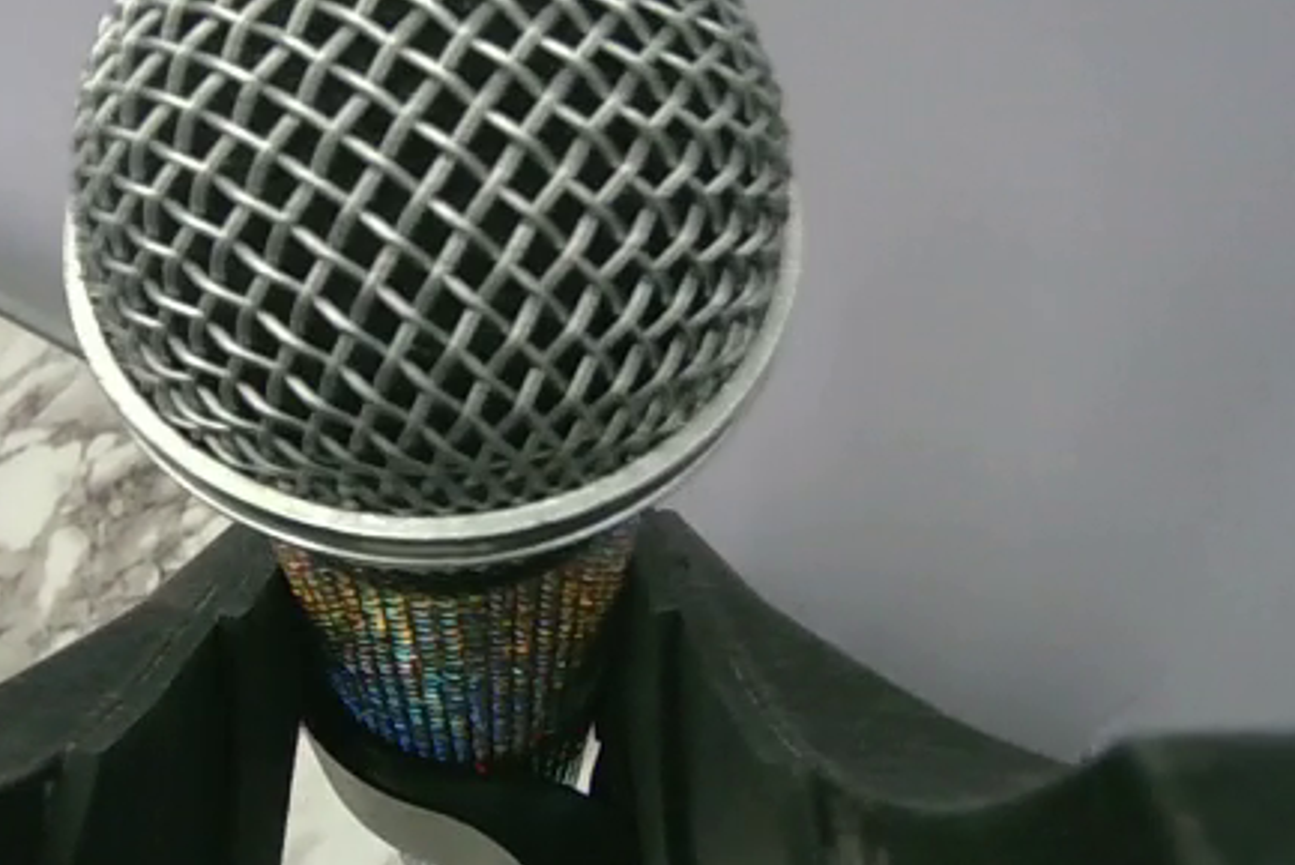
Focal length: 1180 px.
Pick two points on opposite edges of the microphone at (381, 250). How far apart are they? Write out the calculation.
Physical size ≈ 5.1 cm
Edges: (78, 109), (734, 415)
Size in the image = √((734 - 78)² + (415 - 109)²) = 724 px
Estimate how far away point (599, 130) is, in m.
0.074
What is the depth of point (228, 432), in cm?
8.0
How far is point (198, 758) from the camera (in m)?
0.097
